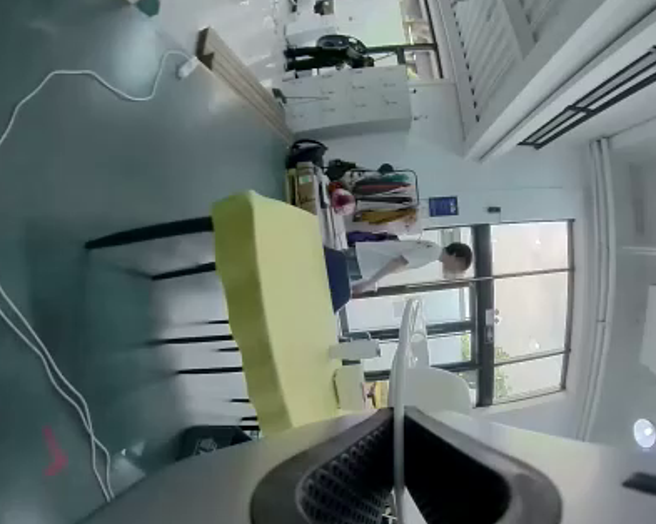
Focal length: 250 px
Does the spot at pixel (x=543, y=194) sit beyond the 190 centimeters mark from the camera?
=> Yes
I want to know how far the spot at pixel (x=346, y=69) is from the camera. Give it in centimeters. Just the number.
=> 340.5
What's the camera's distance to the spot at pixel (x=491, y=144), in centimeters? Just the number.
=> 282.3
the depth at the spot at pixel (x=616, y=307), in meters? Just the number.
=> 2.437
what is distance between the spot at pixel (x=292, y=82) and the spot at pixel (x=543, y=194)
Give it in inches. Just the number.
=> 171.8
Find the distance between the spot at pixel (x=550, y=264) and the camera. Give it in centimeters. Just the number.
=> 340.0
